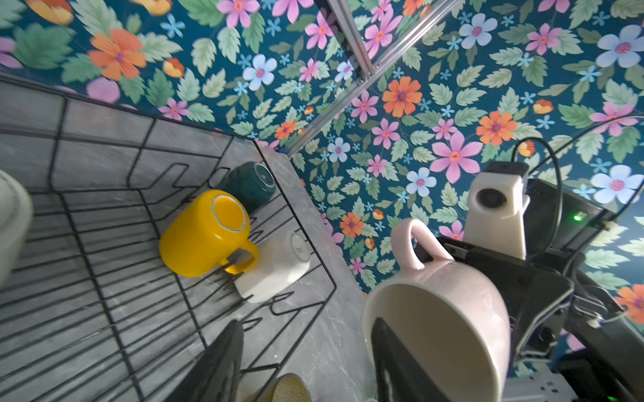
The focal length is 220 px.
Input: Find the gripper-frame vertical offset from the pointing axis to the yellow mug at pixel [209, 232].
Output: down 59 mm
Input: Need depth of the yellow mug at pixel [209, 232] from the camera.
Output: 262 mm
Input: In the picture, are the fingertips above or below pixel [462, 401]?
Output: above
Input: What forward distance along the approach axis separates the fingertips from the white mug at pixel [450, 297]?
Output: 25 mm
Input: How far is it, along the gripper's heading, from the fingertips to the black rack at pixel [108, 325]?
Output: 93 mm
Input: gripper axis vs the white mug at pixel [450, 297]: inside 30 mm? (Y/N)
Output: N
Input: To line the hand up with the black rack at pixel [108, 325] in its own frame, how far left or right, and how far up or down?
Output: left 213 mm, down 127 mm
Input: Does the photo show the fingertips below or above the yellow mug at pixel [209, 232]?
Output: below
